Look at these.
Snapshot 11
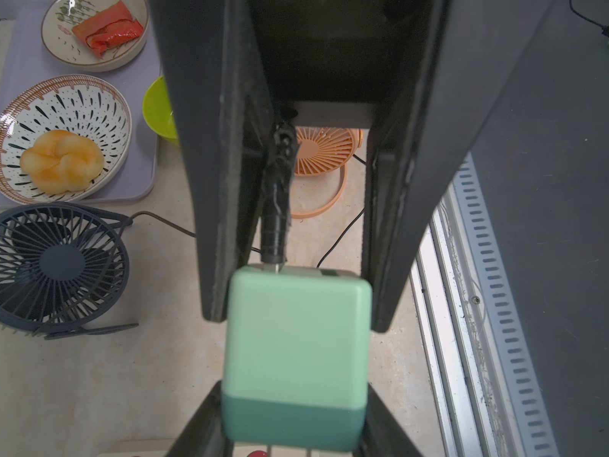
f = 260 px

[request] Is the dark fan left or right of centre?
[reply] left
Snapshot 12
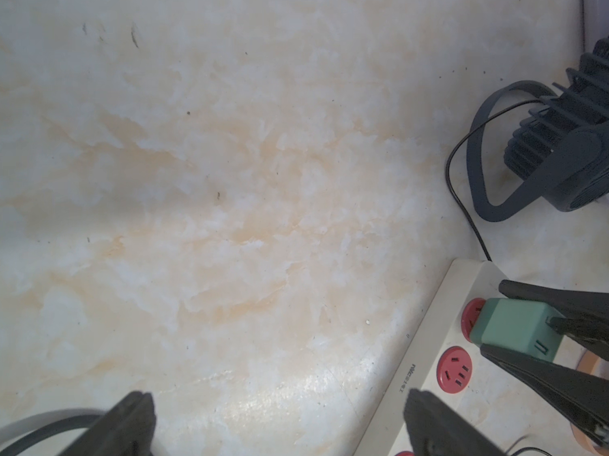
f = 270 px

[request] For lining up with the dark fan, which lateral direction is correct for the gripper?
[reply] right
